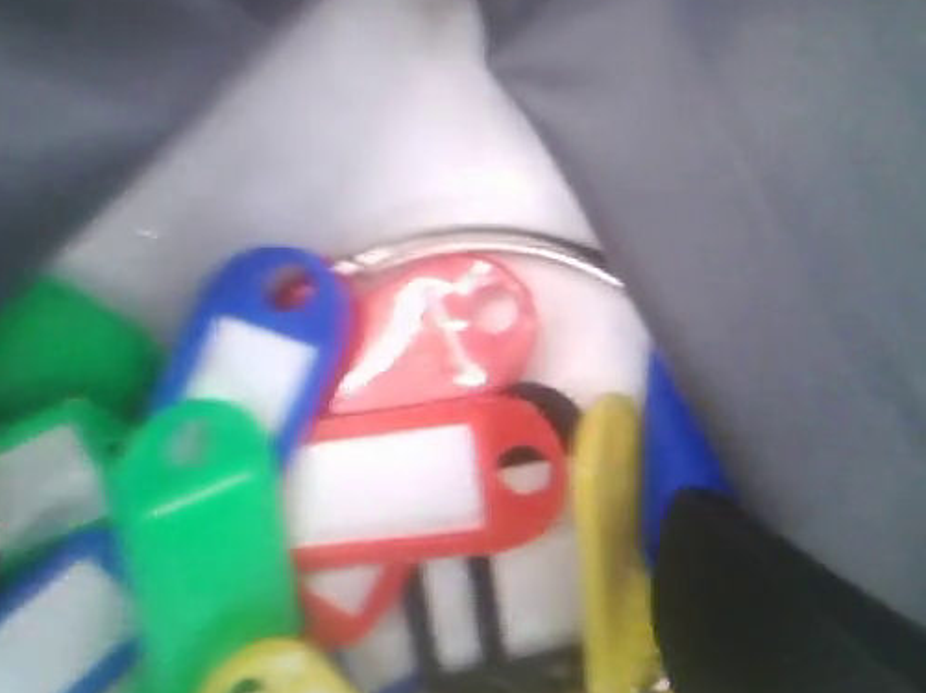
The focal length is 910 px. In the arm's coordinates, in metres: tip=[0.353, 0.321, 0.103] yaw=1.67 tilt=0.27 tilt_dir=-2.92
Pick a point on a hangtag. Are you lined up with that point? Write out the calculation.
Hangtag: pixel (263, 346)
Where the gripper would land: (329, 518)
Error right in the image ≈ -0.010 m
Error up in the image ≈ 0.024 m
Image right, in the arm's axes = (cos(yaw), sin(yaw)) = (cos(1.67), sin(1.67)) = (-0.099, 0.995)
Image up, in the arm's axes = (-sin(yaw), cos(yaw)) = (-0.995, -0.099)
Move = error right × image right + error up × image up = -0.010 × (-0.099, 0.995) + 0.024 × (-0.995, -0.099) = (-0.023, -0.012) m
New position = tip + move = (0.353, 0.321) + (-0.023, -0.012) = (0.330, 0.309) m
Length of the move = √((-0.023)² + (-0.012)²) = 0.026 m
Lined up (within 0.02 m)? 0.026 ≥ 0.02, so no
